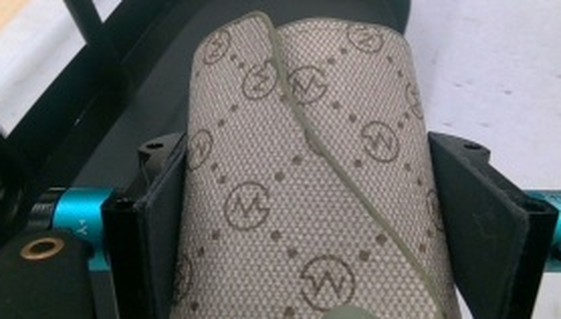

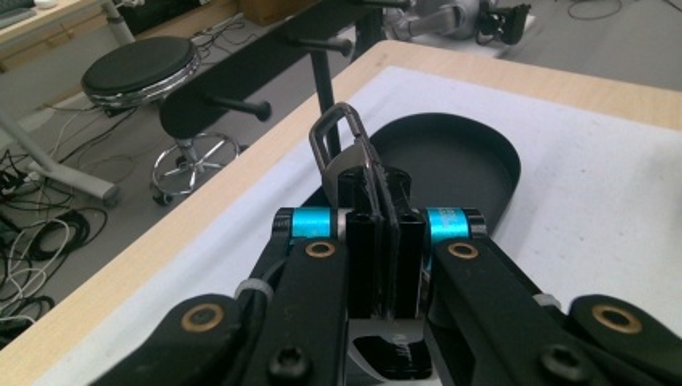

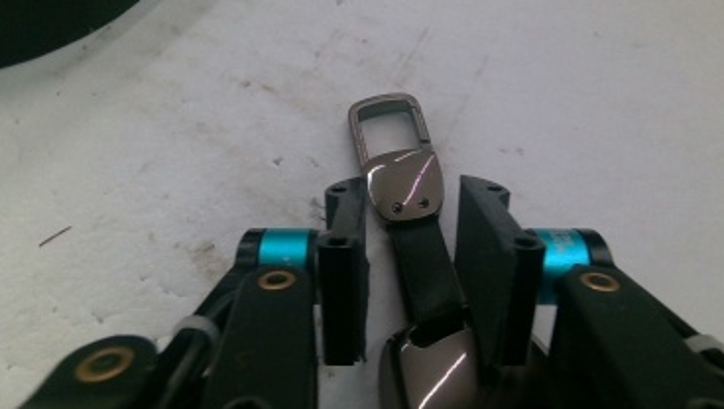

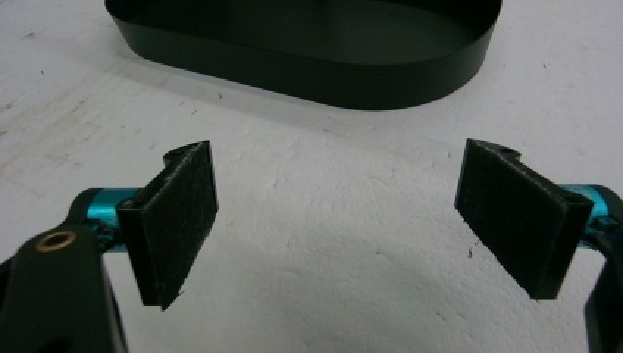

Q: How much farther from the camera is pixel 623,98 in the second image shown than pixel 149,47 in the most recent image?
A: 0.215 m
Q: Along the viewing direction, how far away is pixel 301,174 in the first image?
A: Around 0.078 m
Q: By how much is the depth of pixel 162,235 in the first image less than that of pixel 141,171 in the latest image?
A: 0.091 m
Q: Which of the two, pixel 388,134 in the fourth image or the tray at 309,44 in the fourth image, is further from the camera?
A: The tray at 309,44 in the fourth image
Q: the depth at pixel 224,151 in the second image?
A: Around 1.363 m
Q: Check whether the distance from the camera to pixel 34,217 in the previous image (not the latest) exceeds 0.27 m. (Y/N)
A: N
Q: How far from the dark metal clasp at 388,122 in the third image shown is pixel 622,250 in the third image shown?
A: Around 0.076 m
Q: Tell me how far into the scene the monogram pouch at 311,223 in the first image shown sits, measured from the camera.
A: Around 0.074 m
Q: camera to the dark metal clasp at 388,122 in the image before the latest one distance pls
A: Around 0.133 m
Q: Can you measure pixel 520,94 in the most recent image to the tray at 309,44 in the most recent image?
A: Around 0.140 m
